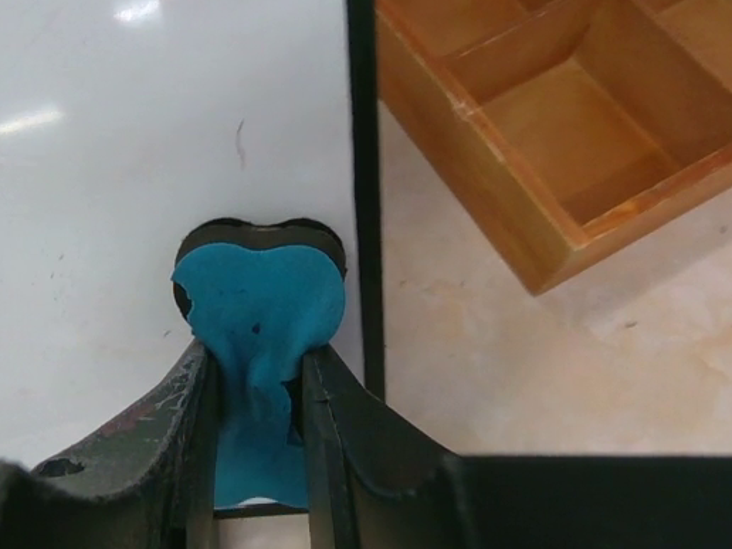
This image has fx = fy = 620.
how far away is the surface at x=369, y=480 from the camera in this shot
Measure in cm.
6.9 cm
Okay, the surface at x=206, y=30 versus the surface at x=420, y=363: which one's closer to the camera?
the surface at x=206, y=30
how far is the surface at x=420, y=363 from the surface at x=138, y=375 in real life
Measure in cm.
11.7 cm
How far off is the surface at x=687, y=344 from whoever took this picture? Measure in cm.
25.2 cm
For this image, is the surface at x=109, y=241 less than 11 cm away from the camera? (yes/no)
no
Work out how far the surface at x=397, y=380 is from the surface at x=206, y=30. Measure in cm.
15.7 cm
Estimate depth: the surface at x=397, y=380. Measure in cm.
24.1 cm
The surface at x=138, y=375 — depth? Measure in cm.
16.1 cm
